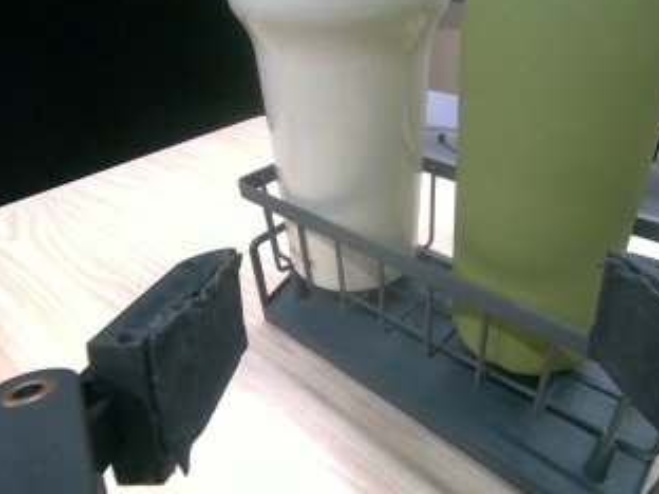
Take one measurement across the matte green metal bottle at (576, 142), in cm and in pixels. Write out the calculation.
True size ~ 6.4 cm
Edges: (461, 113), (649, 161)
Size in pixels = sqrt((649 - 461)**2 + (161 - 113)**2) = 194 px
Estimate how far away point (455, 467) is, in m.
0.218
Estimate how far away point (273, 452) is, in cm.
22.8
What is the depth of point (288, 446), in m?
0.230
